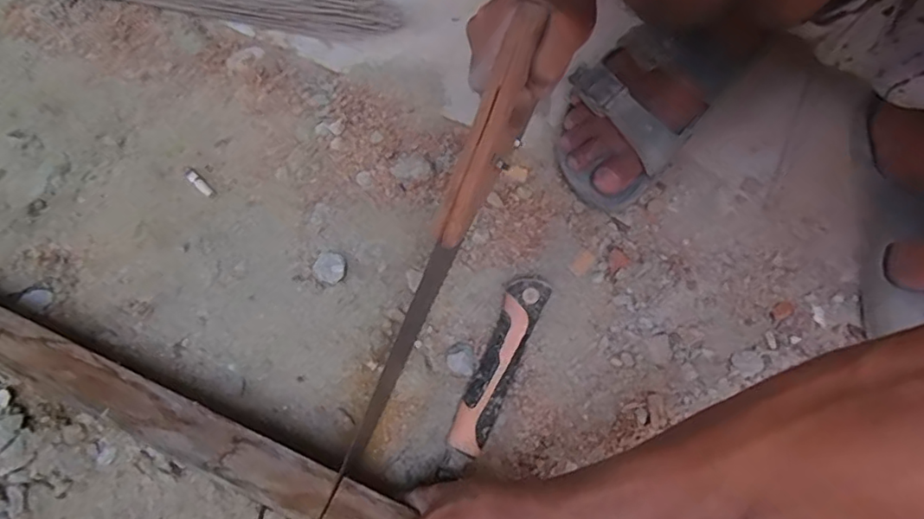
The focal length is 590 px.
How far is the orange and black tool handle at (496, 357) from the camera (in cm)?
46.9
